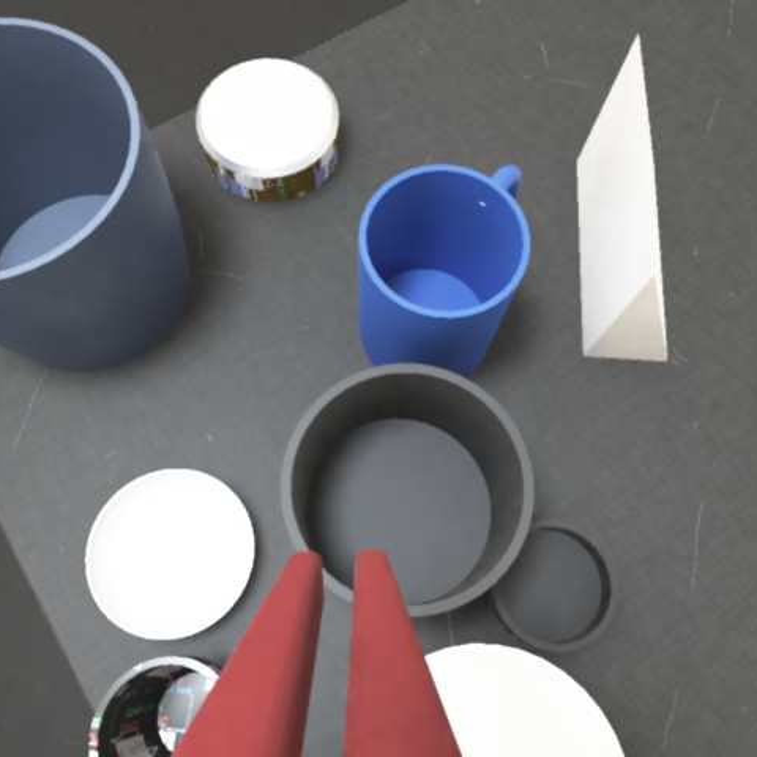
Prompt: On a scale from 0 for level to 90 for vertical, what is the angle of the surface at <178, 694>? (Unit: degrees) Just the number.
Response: 1

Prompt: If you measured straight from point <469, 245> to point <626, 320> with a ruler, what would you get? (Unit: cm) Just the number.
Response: 9.2

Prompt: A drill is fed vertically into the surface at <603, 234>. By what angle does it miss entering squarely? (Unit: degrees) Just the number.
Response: 90

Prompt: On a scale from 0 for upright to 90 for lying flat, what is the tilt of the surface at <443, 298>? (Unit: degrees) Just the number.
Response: 90

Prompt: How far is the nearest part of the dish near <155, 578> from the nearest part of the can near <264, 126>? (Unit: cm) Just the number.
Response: 17.1

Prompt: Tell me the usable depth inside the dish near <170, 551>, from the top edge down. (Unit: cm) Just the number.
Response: 1.2

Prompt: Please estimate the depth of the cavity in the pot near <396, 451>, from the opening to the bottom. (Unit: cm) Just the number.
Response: 8.0

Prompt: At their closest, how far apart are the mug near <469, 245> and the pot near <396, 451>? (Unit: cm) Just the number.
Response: 1.5

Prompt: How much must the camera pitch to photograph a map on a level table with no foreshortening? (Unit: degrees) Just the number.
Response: 18

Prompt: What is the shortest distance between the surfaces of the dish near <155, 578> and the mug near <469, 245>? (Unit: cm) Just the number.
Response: 10.6

